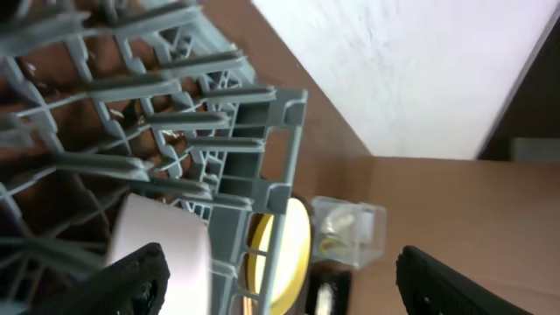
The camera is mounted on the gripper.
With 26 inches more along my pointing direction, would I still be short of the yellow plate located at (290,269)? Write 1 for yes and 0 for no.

0

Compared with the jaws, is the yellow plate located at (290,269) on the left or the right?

Pretty sure it's right.

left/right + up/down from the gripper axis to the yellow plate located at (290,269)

You'd move 0.6 inches right and 13.2 inches down.

